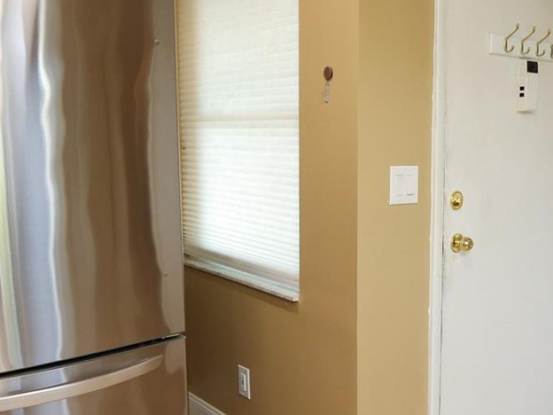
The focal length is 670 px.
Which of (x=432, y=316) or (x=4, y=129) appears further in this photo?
(x=432, y=316)

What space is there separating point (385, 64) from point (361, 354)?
944mm

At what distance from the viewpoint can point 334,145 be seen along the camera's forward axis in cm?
219

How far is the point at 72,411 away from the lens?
1955 millimetres

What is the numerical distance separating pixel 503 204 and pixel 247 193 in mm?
1016

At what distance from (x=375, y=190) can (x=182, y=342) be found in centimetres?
79

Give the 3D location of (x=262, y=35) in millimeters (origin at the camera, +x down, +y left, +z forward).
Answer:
(-646, 43, 2536)

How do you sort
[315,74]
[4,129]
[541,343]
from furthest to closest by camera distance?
[541,343], [315,74], [4,129]

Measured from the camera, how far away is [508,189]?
252 centimetres

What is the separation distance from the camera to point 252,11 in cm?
259

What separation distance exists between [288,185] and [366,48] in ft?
2.04

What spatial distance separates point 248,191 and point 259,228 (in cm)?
16

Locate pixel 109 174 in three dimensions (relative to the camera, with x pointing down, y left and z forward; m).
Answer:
(-0.10, 0.47, 1.97)

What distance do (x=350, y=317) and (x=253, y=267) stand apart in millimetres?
643

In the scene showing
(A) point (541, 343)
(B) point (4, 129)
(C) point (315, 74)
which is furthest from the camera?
(A) point (541, 343)

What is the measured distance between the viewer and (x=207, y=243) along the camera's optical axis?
3.03m

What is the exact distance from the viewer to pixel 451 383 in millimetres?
2425

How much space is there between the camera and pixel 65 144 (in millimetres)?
1888

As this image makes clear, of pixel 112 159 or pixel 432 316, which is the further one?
pixel 432 316

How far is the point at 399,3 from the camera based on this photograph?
2.13 m

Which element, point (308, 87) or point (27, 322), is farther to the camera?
point (308, 87)

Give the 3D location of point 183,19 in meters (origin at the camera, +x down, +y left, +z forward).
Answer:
(-0.85, 0.41, 3.08)

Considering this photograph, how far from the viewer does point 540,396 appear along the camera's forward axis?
278 centimetres
